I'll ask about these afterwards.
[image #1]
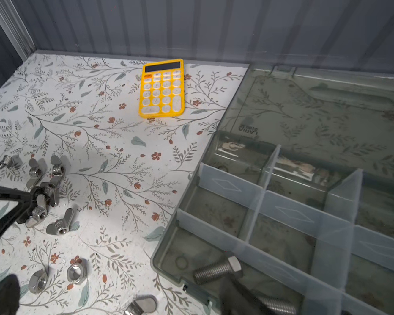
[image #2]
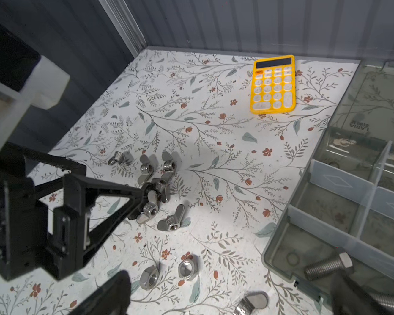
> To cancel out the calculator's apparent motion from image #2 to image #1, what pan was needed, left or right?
left
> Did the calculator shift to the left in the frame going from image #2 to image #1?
yes
